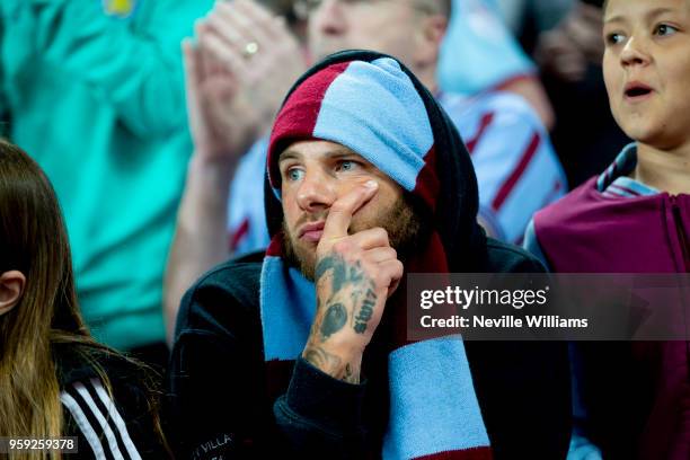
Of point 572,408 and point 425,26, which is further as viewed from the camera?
point 425,26

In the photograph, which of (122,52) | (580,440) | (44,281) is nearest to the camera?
(44,281)

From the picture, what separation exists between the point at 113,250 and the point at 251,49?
2.43 ft

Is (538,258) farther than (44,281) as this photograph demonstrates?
Yes

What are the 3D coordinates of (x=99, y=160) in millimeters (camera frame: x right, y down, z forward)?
(-743, -210, 6277)

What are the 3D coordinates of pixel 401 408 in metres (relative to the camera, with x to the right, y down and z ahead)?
(0.10, 0.32, 3.72)

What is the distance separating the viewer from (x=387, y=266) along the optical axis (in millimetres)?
3637

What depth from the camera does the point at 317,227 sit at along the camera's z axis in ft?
12.4

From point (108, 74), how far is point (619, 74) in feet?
8.30

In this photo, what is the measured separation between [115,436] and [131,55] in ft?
9.83

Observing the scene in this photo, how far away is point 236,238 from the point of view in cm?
623

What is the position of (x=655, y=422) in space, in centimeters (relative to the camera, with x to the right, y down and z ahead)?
(58, 36, 389)

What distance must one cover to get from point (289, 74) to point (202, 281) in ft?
7.10

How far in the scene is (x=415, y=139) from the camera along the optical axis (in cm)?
390

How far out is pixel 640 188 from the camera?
13.6ft

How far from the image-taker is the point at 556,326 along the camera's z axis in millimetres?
4152

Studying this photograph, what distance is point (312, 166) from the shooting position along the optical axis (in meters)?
3.82

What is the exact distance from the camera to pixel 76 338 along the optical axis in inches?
142

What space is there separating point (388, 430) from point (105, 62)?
275 cm

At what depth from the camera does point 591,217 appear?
4.17 metres

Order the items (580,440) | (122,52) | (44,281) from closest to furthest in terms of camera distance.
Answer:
(44,281), (580,440), (122,52)

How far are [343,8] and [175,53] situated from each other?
53 cm

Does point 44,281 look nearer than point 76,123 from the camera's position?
Yes
